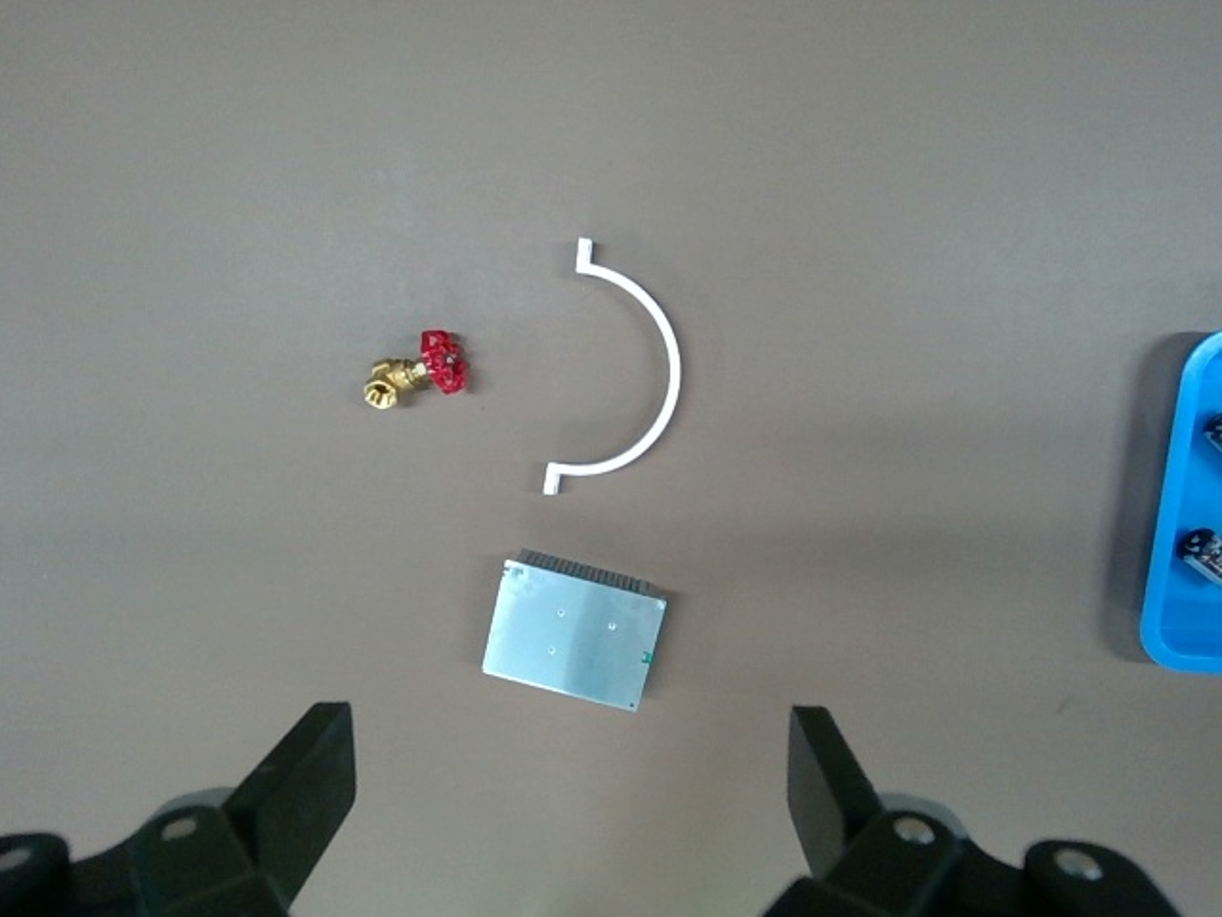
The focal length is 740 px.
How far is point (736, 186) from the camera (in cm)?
55.8
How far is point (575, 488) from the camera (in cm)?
60.6
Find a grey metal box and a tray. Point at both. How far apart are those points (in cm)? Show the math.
Grey metal box: pixel (575, 633), depth ~ 58.7 cm
Tray: pixel (1169, 574), depth ~ 58.0 cm
Difference across the image ~ 47.2 cm
Depth difference = 58.7 - 58.0 = 0.7 cm
Straight-line distance = sqrt(difference across the image**2 + depth difference**2) = sqrt(47.2**2 + 0.7**2) = 47.2 cm
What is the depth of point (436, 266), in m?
0.582
